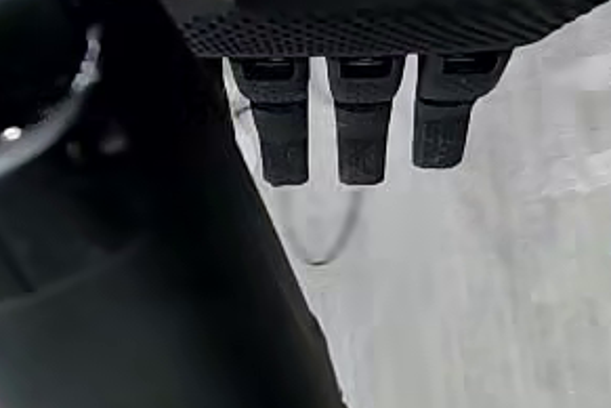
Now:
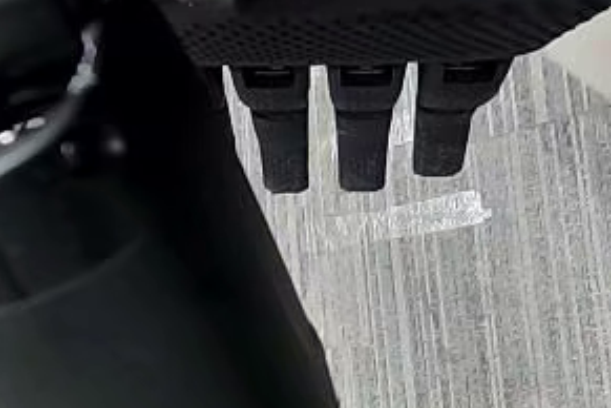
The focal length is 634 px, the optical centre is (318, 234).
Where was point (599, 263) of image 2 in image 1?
out of view
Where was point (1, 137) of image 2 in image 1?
on the gripper
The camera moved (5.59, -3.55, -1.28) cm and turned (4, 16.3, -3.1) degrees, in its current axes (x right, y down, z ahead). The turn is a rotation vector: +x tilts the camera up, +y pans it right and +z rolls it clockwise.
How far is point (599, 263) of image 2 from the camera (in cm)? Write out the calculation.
Same point in image 1: out of view, so can't triangulate
Estimated depth ≈ 64.4 cm
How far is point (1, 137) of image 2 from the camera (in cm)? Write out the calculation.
Same point in image 1: it moves with the camera, so can't triangulate
Estimated depth ≈ 5.0 cm
